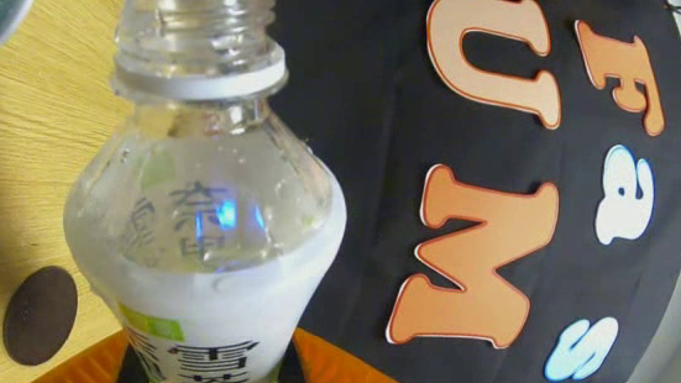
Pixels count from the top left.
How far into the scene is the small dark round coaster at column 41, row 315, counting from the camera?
0.243 m
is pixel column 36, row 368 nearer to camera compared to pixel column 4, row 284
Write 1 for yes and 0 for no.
0
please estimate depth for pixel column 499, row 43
0.752 m
